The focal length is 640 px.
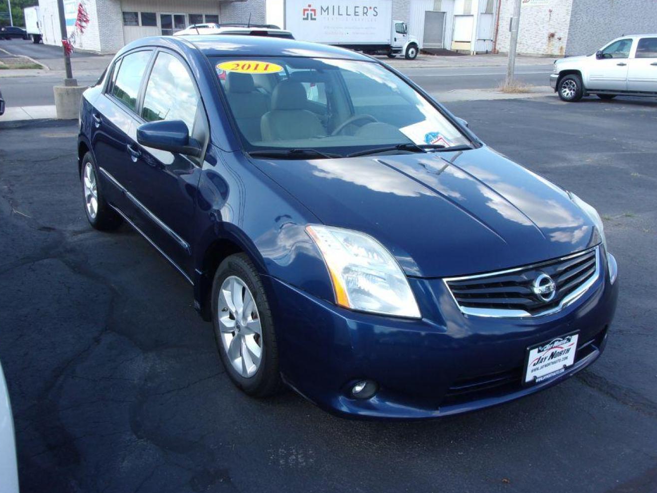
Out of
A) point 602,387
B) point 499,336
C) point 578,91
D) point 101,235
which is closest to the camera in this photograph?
point 499,336

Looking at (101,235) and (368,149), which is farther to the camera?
(101,235)

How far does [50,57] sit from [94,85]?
3335cm

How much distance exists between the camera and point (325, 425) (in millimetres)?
3087

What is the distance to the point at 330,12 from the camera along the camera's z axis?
112ft

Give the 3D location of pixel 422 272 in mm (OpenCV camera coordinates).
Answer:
(383, 106, 2604)

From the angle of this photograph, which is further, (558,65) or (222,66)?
(558,65)

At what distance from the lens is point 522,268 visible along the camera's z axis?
8.97 ft

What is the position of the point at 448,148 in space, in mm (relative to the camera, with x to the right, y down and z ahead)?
(740, -599, 3932)

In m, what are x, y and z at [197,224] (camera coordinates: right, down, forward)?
(-0.71, -0.12, 3.44)

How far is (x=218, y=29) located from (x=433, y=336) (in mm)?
7570

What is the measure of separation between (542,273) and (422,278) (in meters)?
0.57

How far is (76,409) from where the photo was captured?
3.14 meters

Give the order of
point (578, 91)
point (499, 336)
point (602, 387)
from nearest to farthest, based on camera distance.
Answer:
point (499, 336) < point (602, 387) < point (578, 91)

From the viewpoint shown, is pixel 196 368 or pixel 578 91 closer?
pixel 196 368

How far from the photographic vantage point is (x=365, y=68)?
175 inches

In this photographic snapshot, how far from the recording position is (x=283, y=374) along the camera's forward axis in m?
2.91

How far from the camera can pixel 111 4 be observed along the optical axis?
122ft

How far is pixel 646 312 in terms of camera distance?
174 inches

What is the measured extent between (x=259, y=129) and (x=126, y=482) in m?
1.94

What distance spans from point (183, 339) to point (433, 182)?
70.1 inches

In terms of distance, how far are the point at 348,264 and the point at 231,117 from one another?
1338mm

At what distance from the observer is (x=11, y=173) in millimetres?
7808
